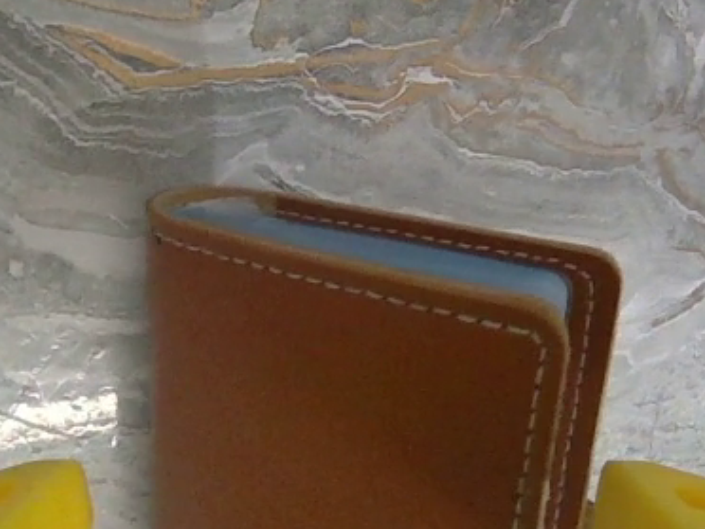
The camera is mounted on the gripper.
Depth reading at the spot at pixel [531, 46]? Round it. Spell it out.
Sixteen centimetres.
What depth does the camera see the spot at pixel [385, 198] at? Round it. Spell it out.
Fifteen centimetres.
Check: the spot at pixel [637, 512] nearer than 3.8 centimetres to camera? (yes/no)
No.
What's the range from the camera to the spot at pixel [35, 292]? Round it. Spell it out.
Twelve centimetres.
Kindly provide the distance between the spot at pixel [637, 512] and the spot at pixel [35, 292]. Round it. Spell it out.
Ten centimetres.
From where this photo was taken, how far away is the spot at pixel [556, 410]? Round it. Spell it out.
Nine centimetres.
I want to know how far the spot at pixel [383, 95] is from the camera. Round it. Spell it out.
Fifteen centimetres.
